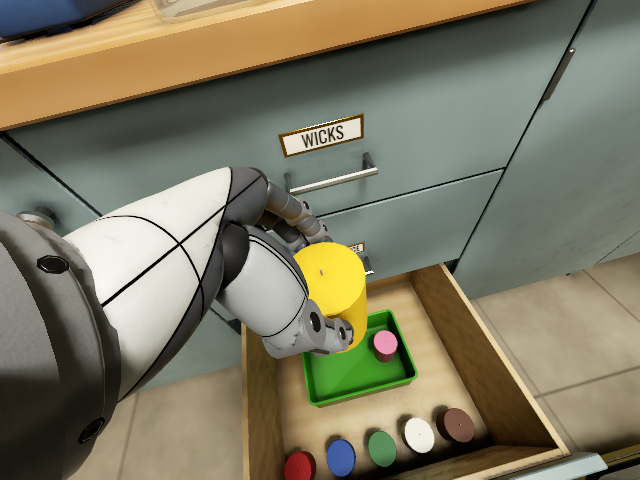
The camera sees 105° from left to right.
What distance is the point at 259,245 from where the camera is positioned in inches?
3.42

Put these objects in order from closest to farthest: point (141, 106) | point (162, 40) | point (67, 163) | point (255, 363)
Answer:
1. point (162, 40)
2. point (141, 106)
3. point (67, 163)
4. point (255, 363)

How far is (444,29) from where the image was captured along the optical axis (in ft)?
0.732

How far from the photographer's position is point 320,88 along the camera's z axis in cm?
23.7

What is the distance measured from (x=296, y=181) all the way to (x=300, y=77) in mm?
114

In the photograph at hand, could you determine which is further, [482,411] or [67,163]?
[482,411]

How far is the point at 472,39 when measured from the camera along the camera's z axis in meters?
0.234

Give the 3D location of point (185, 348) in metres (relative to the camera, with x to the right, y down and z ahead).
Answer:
(-0.330, 0.266, 0.605)

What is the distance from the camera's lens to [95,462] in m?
0.737

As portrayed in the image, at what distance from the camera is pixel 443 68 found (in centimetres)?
24.8

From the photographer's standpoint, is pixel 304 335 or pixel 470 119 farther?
pixel 470 119

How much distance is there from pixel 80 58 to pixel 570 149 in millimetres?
583

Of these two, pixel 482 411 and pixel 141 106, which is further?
pixel 482 411

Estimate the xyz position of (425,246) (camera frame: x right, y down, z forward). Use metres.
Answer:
(0.211, 0.013, 0.492)

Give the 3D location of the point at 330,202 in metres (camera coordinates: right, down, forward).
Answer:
(0.015, -0.053, 0.350)

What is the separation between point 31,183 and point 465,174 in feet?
1.701

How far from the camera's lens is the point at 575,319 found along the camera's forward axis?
791 millimetres

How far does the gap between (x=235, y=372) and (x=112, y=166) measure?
793 mm

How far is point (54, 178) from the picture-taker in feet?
0.815

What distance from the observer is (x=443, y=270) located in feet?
1.918

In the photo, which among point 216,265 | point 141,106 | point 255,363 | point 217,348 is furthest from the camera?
point 217,348

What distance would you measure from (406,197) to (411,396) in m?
0.545

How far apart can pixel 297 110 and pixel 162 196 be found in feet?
0.686
